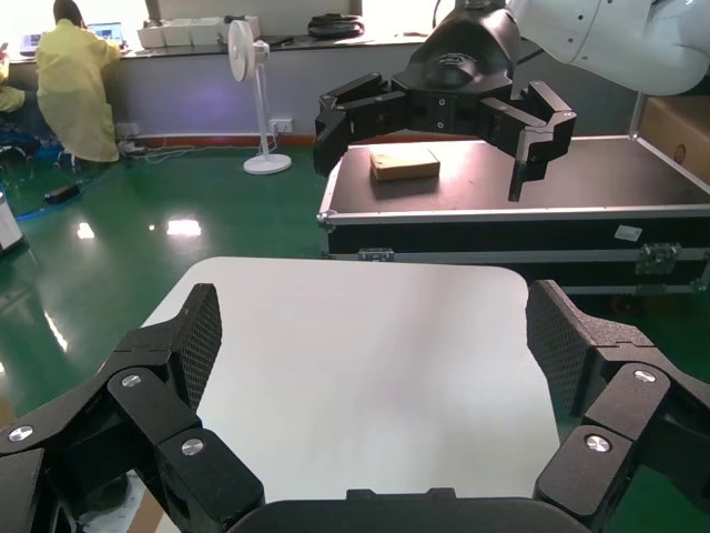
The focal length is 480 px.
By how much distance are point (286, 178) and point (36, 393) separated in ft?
6.706

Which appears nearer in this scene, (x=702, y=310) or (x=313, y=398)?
(x=313, y=398)

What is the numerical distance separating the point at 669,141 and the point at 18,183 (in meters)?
3.955

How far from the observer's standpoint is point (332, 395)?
60.3 centimetres

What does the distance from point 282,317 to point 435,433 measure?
30.0 centimetres

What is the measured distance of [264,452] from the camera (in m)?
0.536

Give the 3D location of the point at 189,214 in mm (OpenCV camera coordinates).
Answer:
(-1000, -311, 2881)

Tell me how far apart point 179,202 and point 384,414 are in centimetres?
276.3

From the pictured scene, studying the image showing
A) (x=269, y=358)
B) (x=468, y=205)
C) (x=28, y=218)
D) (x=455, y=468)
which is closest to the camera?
(x=455, y=468)

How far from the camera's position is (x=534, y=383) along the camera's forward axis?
604 millimetres

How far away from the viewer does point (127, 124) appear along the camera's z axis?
3780 millimetres

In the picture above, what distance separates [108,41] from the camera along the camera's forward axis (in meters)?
3.436

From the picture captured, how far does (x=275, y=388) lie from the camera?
61.6cm

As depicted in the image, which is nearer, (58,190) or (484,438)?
(484,438)

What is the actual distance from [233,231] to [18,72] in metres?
2.573

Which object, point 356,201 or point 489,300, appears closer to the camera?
point 489,300

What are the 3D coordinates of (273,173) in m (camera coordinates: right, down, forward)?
(-0.574, -0.649, 3.377)

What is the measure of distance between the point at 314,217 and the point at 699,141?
6.087 feet

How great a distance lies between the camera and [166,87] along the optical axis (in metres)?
3.602

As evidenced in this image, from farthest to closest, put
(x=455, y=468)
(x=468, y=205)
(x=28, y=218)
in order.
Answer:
1. (x=28, y=218)
2. (x=468, y=205)
3. (x=455, y=468)

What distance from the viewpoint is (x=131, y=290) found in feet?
7.331

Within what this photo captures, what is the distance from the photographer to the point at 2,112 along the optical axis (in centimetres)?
364.5

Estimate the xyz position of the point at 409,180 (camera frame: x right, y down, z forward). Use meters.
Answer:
(0.205, -0.324, 1.831)
